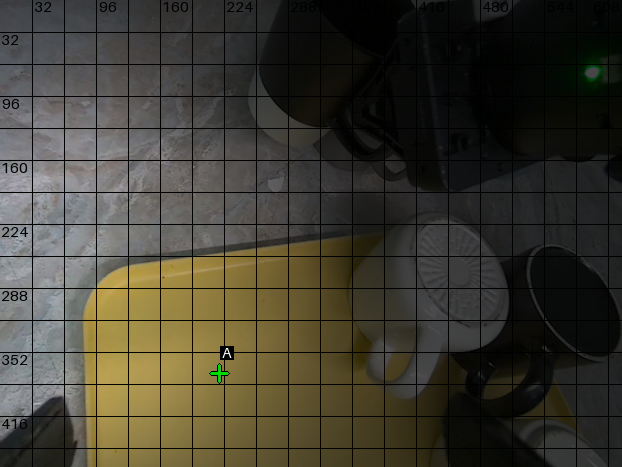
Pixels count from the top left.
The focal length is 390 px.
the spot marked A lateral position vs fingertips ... Left 2.4 cm
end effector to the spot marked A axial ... 13.3 cm
